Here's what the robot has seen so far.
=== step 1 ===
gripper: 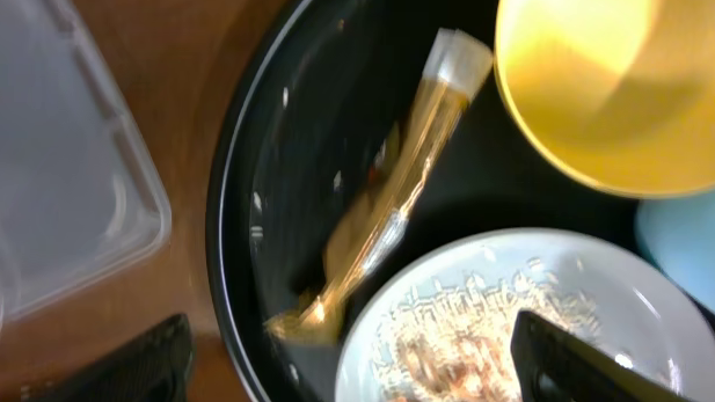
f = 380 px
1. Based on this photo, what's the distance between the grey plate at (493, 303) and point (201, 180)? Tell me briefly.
The distance is about 17.0 centimeters.
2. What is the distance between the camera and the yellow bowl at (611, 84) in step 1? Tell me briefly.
Around 17.2 centimeters.
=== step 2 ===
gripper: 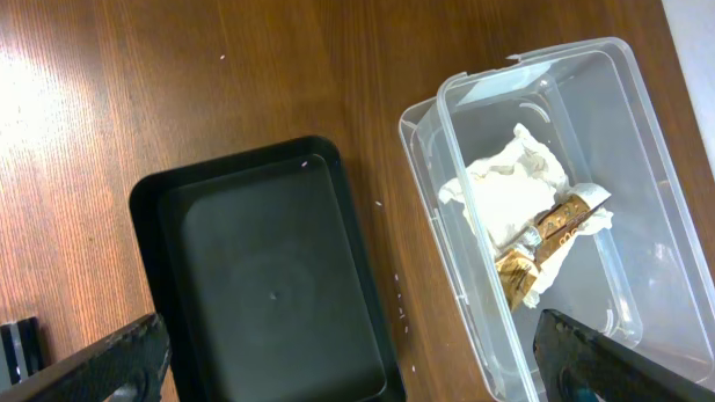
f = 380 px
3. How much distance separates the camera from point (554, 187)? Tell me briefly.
Its depth is about 39.2 centimeters.
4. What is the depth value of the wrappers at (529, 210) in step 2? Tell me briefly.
Somewhere near 37.5 centimeters.
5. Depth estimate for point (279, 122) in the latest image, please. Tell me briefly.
Roughly 38.2 centimeters.
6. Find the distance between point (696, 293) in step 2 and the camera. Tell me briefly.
It's 32.8 centimeters away.
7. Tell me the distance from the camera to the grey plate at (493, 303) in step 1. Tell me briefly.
Approximately 19.4 centimeters.
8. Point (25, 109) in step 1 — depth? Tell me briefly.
About 20.5 centimeters.
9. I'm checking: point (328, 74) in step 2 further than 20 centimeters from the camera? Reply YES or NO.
YES.
